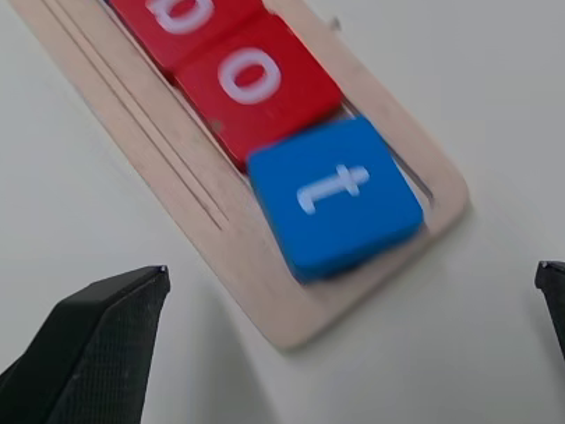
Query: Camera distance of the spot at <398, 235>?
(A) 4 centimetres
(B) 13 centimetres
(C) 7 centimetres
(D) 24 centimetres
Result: B
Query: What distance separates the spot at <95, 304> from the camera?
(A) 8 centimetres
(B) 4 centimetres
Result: A
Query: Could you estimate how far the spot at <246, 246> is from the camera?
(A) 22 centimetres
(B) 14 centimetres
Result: B
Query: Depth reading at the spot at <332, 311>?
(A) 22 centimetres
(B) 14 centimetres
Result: B
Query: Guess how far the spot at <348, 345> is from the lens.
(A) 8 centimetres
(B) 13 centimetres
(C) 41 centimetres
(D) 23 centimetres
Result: B
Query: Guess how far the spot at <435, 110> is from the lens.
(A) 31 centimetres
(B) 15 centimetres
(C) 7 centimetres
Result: B
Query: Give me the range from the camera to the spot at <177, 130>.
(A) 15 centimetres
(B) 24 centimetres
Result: A
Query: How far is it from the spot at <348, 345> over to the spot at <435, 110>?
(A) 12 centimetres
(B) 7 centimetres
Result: B
